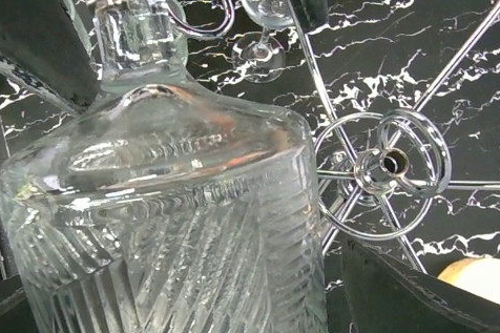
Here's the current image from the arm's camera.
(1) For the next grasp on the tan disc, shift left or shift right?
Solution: right
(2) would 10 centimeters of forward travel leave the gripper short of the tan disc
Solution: Yes
